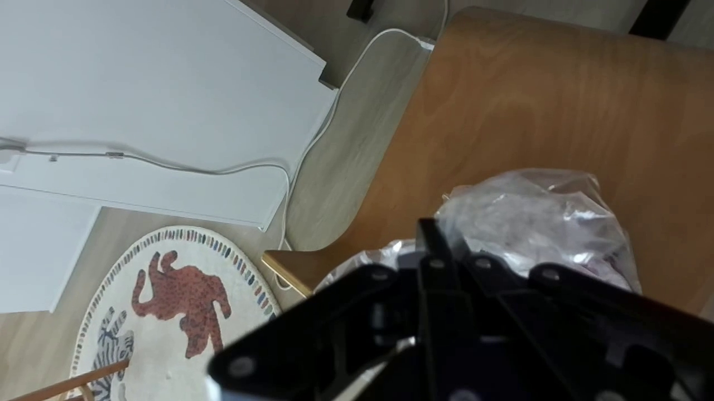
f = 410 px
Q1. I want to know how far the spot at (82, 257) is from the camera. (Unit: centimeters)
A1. Approximately 205.7 cm.

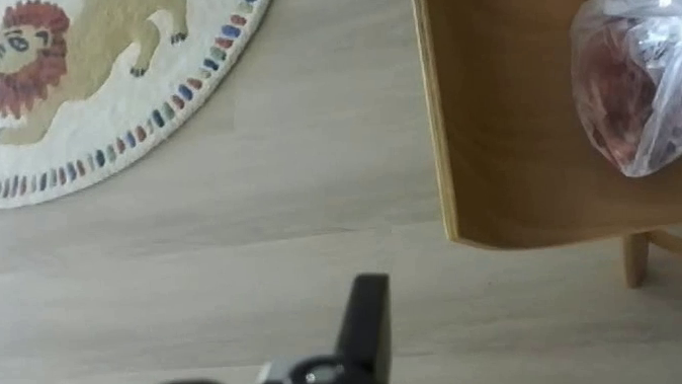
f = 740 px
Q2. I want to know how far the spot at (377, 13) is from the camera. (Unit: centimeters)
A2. Approximately 125.3 cm.

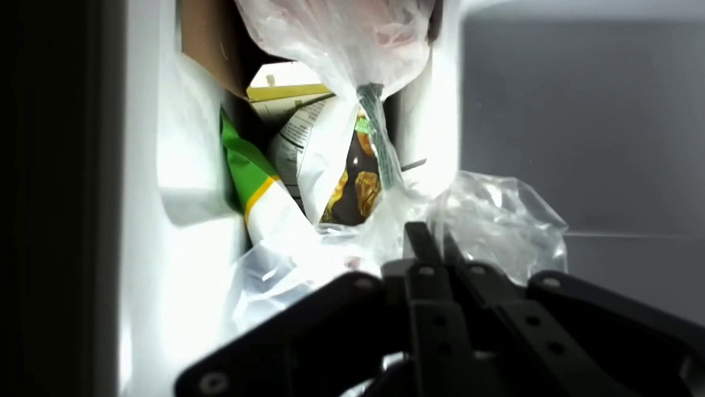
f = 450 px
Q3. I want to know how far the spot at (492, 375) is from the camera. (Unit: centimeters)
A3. Approximately 8.9 cm.

